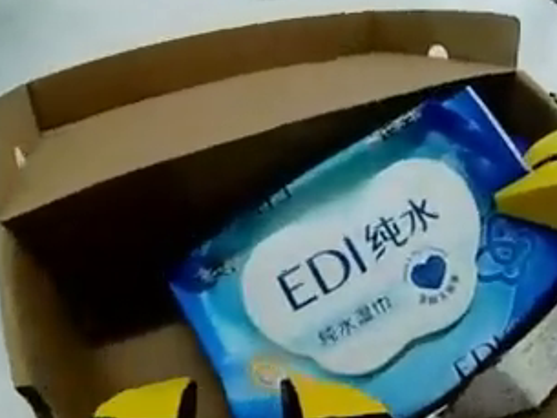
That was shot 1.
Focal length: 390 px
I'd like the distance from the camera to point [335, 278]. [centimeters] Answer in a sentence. It's 15cm away.
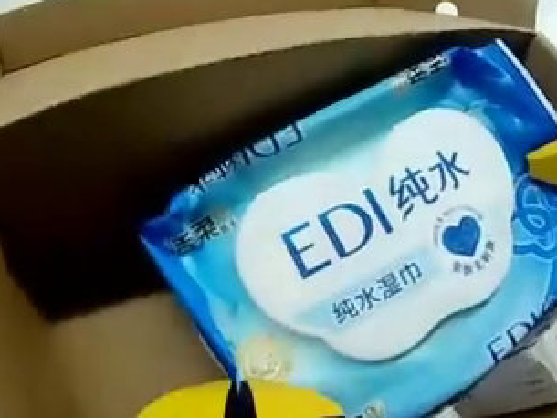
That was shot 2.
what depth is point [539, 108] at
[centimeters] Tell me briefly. 12cm or so.
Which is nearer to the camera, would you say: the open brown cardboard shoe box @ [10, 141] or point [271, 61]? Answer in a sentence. It's the open brown cardboard shoe box @ [10, 141].
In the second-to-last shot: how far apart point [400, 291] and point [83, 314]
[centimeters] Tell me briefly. Around 15cm.
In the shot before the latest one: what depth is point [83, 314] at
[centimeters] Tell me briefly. Looks like 16cm.
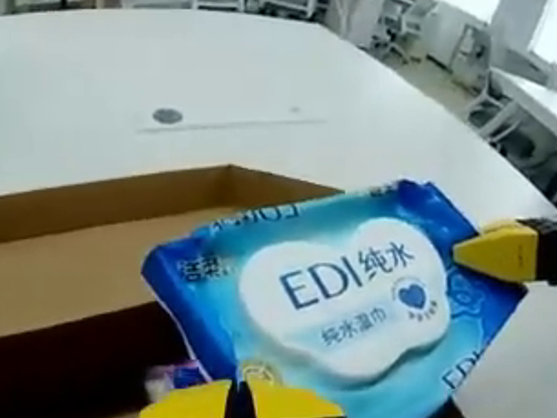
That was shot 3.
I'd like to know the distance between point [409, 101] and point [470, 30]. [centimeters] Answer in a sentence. They're about 453cm apart.
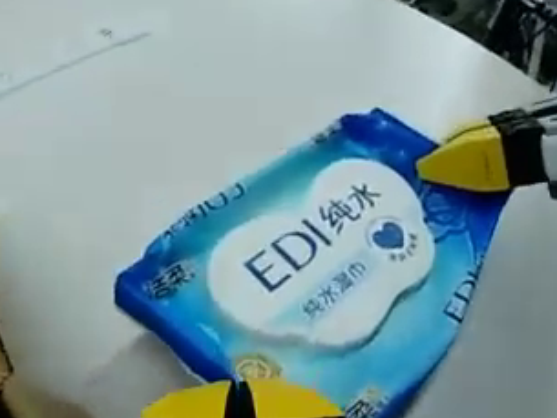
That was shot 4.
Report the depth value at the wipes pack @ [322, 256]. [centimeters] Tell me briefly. 16cm, roughly.
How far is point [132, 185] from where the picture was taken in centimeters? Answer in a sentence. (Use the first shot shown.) That's 13cm.
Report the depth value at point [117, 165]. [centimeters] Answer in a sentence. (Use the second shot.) The camera is 11cm from point [117, 165].
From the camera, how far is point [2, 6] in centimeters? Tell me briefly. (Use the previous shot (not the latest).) 199cm from the camera.
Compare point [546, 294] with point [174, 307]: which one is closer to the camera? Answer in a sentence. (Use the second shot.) It's point [546, 294].
